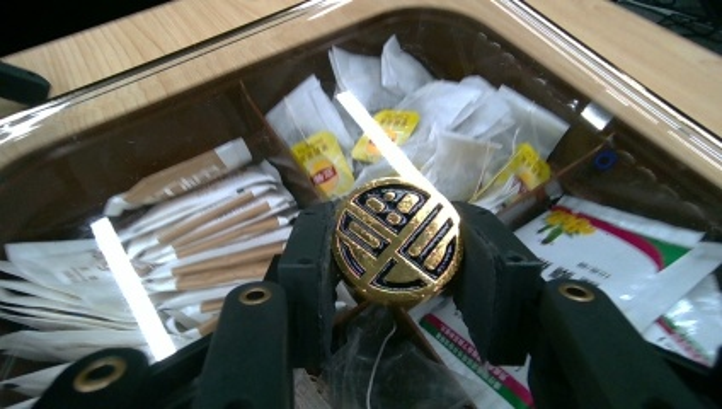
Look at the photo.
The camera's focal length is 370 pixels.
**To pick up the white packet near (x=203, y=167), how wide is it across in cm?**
1.2

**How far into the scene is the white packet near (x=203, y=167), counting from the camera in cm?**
16.5

